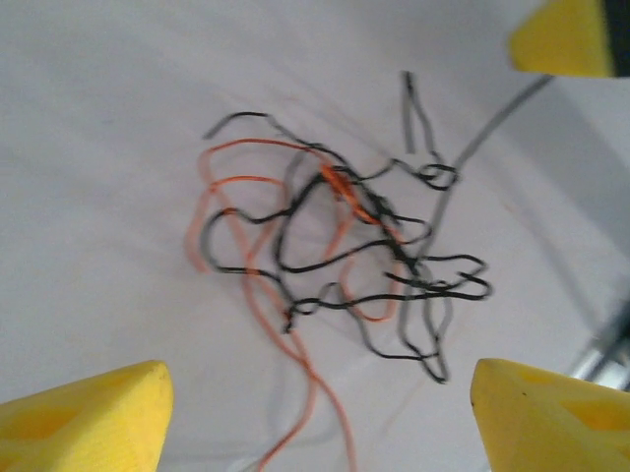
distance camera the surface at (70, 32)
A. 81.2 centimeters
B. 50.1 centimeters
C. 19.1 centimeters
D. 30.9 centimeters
C.
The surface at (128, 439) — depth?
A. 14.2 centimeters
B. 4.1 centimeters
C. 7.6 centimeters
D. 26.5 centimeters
C.
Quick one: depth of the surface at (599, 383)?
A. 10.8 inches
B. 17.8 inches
A.
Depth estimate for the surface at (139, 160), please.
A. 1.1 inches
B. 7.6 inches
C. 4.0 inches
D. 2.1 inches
B.
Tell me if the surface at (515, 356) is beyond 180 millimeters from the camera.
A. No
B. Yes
B.
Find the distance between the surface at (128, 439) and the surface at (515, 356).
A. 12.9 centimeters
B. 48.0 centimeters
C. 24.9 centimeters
C.
